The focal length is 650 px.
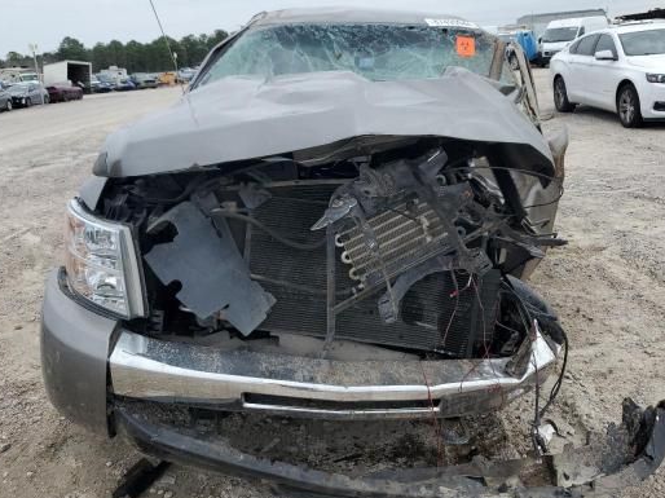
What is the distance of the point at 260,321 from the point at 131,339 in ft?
1.45

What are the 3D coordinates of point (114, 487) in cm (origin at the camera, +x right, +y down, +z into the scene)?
(-85, 93, 254)

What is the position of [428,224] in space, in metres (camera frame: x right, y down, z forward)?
(0.35, -0.09, 2.36)

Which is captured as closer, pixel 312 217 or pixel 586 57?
pixel 312 217

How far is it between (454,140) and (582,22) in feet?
84.8

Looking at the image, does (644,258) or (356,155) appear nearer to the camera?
(356,155)

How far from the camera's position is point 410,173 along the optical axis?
2306 mm

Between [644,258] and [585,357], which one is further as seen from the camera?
[644,258]

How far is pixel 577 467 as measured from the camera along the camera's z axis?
219 cm

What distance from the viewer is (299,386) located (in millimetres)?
2047

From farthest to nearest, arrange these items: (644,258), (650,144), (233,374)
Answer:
(650,144), (644,258), (233,374)

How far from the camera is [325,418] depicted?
211cm

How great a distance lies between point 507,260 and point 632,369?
3.60 ft

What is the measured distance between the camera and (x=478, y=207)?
2401 mm

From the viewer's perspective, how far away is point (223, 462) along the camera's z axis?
6.65 ft

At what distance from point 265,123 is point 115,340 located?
2.87ft

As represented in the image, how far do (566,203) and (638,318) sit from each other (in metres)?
2.54

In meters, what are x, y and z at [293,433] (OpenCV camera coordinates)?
(-0.17, 0.79, 2.76)

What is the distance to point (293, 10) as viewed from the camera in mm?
4384

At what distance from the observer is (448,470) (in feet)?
6.95

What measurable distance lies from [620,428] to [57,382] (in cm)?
199

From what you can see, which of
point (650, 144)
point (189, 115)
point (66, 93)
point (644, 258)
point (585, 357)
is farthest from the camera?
point (66, 93)

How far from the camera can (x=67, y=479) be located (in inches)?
102
